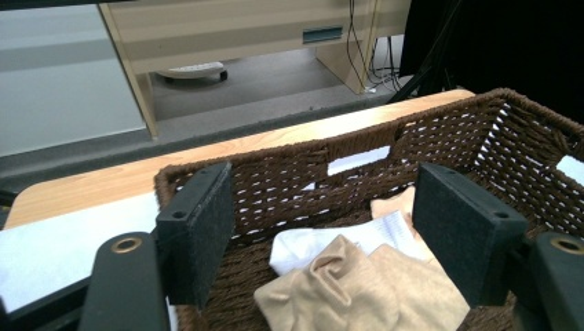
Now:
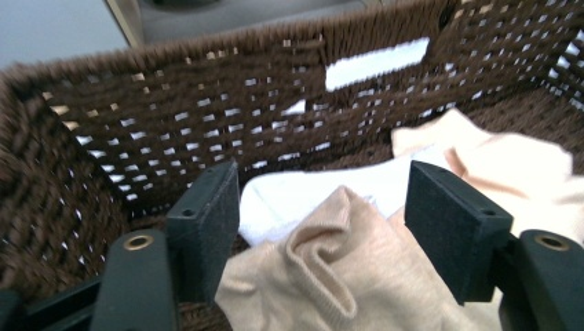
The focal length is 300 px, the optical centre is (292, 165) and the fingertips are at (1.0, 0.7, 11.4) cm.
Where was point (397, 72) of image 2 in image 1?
[371, 164]
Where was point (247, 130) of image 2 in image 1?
[278, 200]
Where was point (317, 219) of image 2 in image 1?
[327, 253]
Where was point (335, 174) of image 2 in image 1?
[333, 230]
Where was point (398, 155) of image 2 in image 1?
[375, 217]
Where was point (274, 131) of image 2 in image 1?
[295, 201]
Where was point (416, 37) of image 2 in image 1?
[381, 146]
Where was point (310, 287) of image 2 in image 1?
[324, 291]
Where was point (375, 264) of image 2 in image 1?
[360, 279]
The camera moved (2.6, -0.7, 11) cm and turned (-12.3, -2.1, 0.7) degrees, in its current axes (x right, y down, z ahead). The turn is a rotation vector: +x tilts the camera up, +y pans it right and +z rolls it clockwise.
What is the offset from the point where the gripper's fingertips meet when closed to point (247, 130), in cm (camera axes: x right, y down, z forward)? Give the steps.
Match in image 1: (278, 200)
Lens distortion: small
Without the rotation = (278, 200) rotated by (12.3, 2.1, -0.7) degrees = (289, 135)
Shift in x = 289 − 247 = 42 px
Pixels from centre = 289 − 292 = -3 px
Depth = (focal length × move right − pixels from centre × move ahead) / shift = (300 × 2.6 − (-3) × 11) / 42 = (780 − (-33)) / 42 = 813 / 42 = 19.4 cm
Right of the camera = (x − centre x) × depth / focal length = (247 − 292) × 19.4 / 300 = -2.9 cm
Down from the camera = (y − centre y) × depth / focal length = (130 − 165) × 19.4 / 300 = -2.3 cm
From the fingertips = (right, down, depth) − fingertips = (-2.9, -2.3, 19.4) − (1.0, 0.7, 11.4) = (-3.9, -3.0, 8.0) cm
Is that point where the fingertips would close? no
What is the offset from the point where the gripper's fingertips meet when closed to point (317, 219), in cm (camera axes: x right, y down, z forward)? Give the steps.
Match in image 1: (327, 253)
Lens distortion: small
Without the rotation = (327, 253) rotated by (12.3, 2.1, -0.7) degrees = (337, 186)
Shift in y = 186 − 219 = -33 px
Pixels from centre = 186 − 165 = 21 px
Depth = (focal length × move down − pixels from centre × move ahead) / shift = (300 × (-0.7) − 21 × 11) / (-33) = (-210 − 231) / (-33) = -441 / (-33) = 13.4 cm
Right of the camera = (x − centre x) × depth / focal length = (317 − 292) × 13.4 / 300 = 1.1 cm
Down from the camera = (y − centre y) × depth / focal length = (219 − 165) × 13.4 / 300 = 2.4 cm
From the fingertips = (right, down, depth) − fingertips = (1.1, 2.4, 13.4) − (1.0, 0.7, 11.4) = (0.1, 1.7, 2.0) cm
Is that point where the fingertips would close? no
